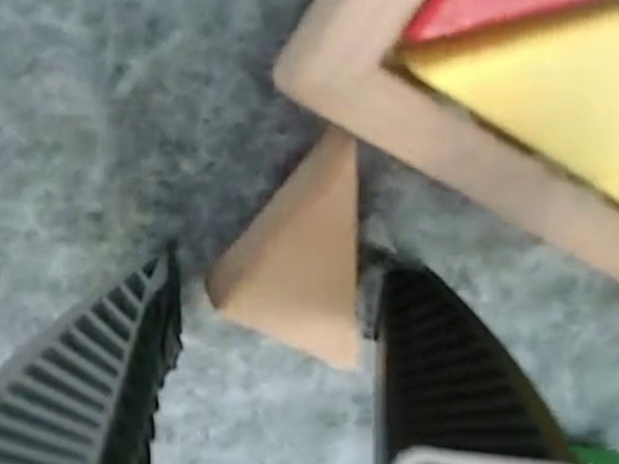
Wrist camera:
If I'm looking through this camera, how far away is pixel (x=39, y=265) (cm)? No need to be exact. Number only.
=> 10
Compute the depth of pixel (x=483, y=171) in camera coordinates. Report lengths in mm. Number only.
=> 109
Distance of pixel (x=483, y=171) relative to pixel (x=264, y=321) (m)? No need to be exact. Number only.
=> 0.04
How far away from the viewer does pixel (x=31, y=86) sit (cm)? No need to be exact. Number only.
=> 9
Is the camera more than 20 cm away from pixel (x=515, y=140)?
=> No.
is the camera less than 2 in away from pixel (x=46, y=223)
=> No.
